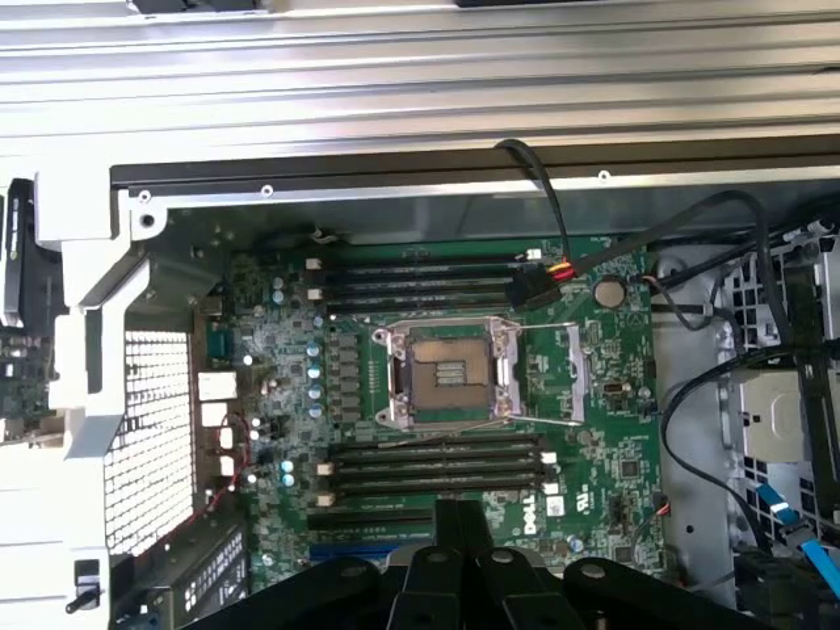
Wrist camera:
Would the CPU socket make it through a 0.042 m-wide passage?
no

How far away from the viewer does the CPU socket sit?
0.358 m

